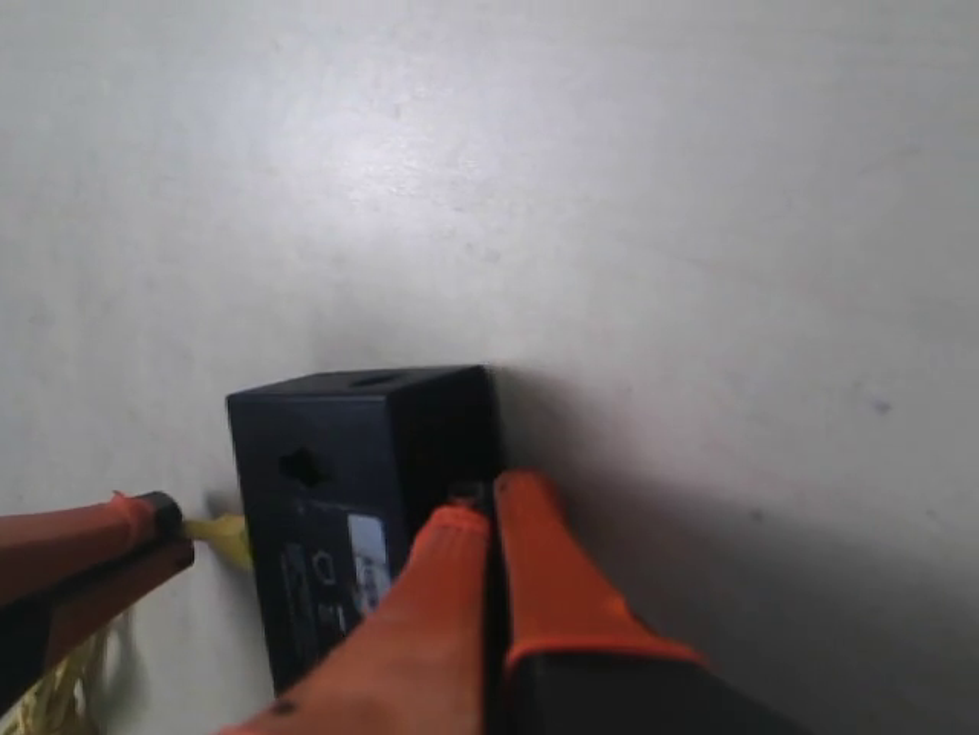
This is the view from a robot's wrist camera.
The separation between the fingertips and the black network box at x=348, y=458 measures 28 mm.
